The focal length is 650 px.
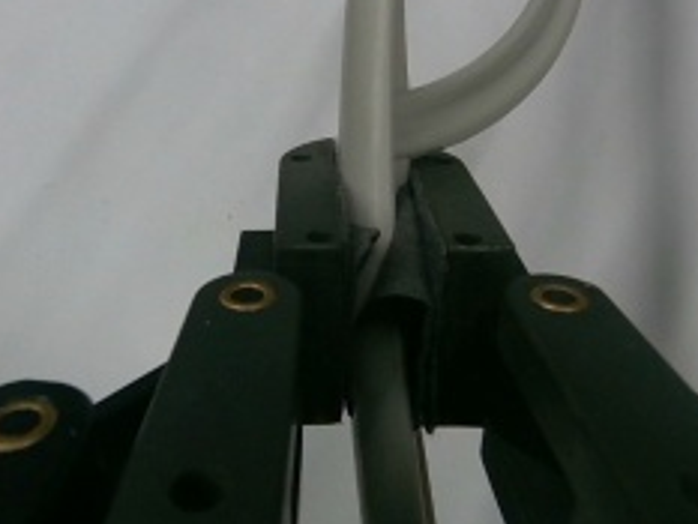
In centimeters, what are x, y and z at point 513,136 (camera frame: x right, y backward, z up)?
(4.8, -19.1, 3.7)

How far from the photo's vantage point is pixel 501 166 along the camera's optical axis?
7.39 inches

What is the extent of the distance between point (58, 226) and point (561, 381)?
0.654ft

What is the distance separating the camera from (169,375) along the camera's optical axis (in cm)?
6.4

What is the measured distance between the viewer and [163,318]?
196 mm

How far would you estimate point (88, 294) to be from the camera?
0.677 ft

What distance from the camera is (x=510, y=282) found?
0.268 ft

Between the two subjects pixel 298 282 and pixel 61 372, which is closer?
pixel 298 282

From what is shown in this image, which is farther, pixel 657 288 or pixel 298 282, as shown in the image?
pixel 657 288

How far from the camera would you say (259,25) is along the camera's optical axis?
9.27 inches

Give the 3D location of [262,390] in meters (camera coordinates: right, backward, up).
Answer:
(-0.008, -0.063, -0.012)

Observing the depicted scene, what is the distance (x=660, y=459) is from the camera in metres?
0.06

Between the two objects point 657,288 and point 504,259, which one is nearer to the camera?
point 504,259

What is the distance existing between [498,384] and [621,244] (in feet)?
0.34

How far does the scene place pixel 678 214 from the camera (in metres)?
0.17

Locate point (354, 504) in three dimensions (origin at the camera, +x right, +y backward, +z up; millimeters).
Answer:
(1, -162, -59)

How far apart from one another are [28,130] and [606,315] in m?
0.24

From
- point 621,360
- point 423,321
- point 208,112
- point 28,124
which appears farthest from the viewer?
point 28,124

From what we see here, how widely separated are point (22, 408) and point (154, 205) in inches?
6.24

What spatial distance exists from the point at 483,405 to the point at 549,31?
0.10m

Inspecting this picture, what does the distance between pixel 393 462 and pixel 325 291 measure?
0.02m

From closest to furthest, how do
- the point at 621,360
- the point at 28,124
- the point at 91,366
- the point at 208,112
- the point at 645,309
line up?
the point at 621,360
the point at 645,309
the point at 91,366
the point at 208,112
the point at 28,124

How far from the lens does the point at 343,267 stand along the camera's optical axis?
81 millimetres
